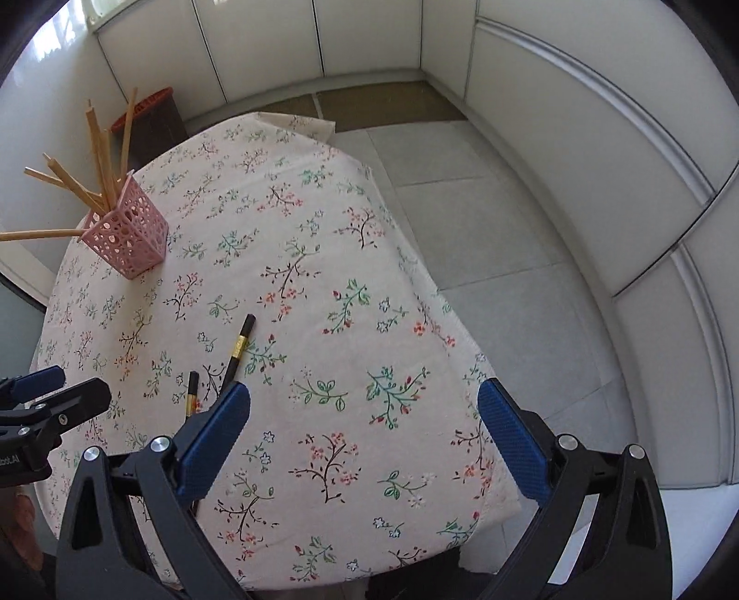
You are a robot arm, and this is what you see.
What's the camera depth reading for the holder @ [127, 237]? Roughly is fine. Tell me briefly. Roughly 23 centimeters from the viewpoint.
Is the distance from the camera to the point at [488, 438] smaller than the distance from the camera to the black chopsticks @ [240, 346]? Yes
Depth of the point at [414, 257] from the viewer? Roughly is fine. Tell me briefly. Approximately 31 centimeters.
